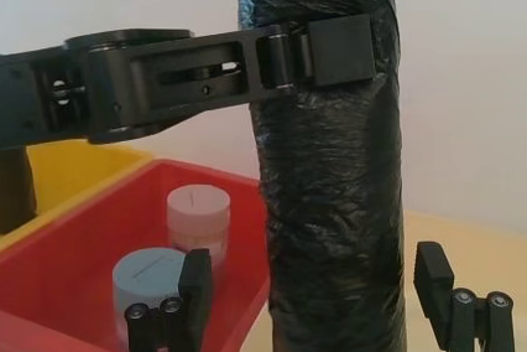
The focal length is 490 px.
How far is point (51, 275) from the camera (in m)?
0.349
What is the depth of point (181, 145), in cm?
53.3
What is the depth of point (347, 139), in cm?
13.0
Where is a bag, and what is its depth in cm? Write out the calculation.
Location: (327, 175)
Endpoints: (257, 150), (400, 135)
Span in pixels = sqrt((400 - 257)^2 + (150 - 135)^2) = 144 px
Actual span: about 4.1 cm
Depth = focal length * actual span / span in pixels = 490 * 4.1 / 144 = 14.0 cm
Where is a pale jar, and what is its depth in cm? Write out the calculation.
Location: (198, 211)
Endpoints: (168, 231), (228, 231)
Span in pixels = 228 - 168 = 60 px
Actual span: about 4.5 cm
Depth = focal length * actual span / span in pixels = 490 * 4.5 / 60 = 36.8 cm
